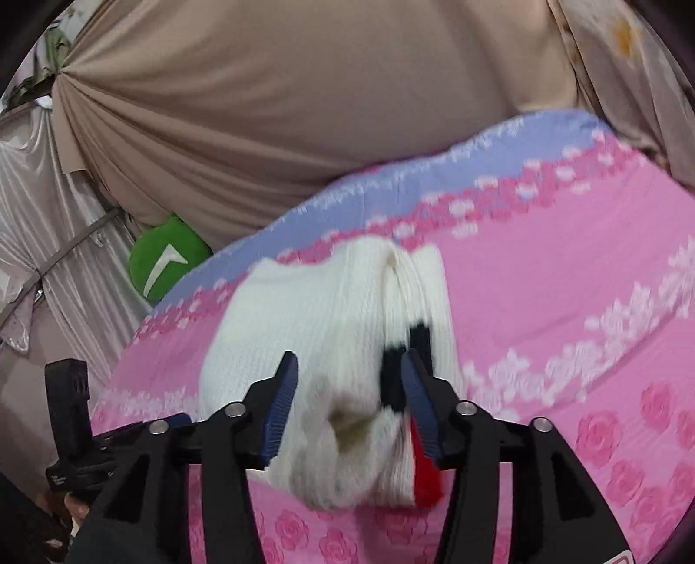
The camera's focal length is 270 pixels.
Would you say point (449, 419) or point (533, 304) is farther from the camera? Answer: point (533, 304)
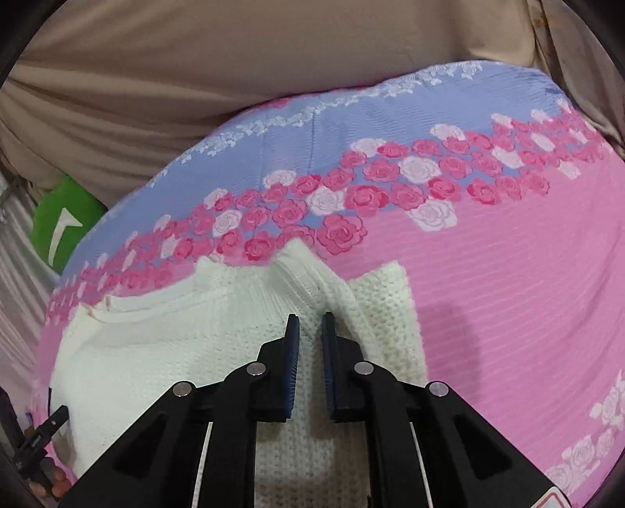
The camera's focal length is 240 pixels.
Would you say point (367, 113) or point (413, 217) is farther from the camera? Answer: point (367, 113)
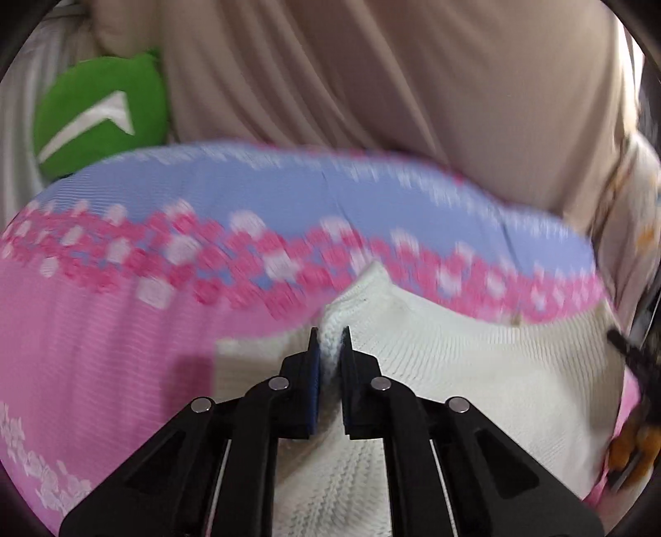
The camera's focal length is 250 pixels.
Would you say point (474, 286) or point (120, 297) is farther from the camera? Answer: point (474, 286)
